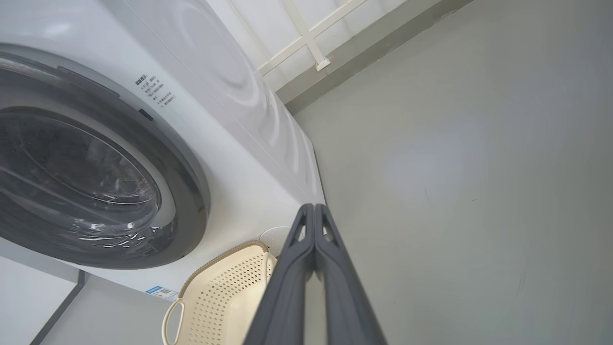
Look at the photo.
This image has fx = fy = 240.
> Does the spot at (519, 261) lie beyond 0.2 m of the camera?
Yes.
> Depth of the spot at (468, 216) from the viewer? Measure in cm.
42.1 cm.
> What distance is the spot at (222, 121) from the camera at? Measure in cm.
37.1 cm.
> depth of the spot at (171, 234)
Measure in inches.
17.8 in.
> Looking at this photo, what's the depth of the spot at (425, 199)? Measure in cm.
49.3 cm.
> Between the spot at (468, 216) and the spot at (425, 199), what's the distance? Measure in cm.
8.7 cm.
